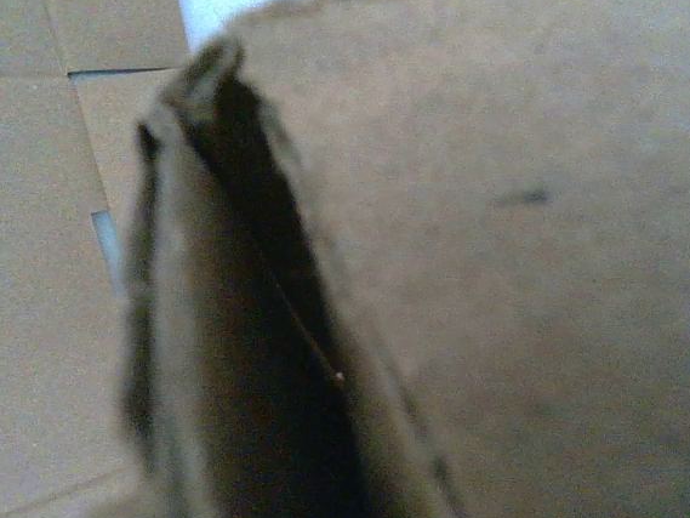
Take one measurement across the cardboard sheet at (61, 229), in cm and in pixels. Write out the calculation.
True span: about 16.5 cm
Endpoints: (61, 78), (61, 489)
Span in the image = 489 - 78 = 411 px
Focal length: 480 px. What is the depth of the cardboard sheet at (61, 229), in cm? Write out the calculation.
Distance from the camera = focal length * true span / span in the image = 480 * 16.5 / 411 = 19.3 cm
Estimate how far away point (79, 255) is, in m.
0.19
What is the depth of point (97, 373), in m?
0.20
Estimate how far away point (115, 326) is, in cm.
19.9
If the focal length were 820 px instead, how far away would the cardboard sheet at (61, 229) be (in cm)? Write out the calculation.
Distance from the camera = focal length * true span / span in the image = 820 * 16.5 / 411 = 32.9 cm
